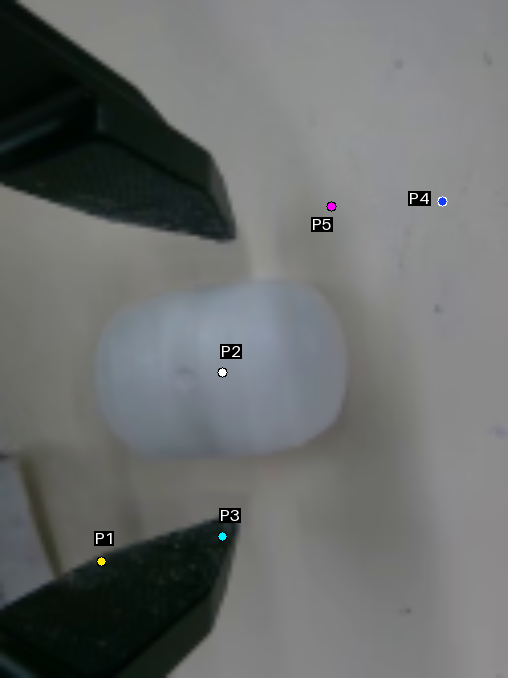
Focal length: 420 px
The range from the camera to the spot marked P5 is 10.3 centimetres.
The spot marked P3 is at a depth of 9.0 centimetres.
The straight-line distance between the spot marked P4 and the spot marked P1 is 11.1 centimetres.
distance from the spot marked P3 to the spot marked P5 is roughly 8.2 centimetres
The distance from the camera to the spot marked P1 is 8.3 centimetres.
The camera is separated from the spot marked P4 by 9.9 centimetres.
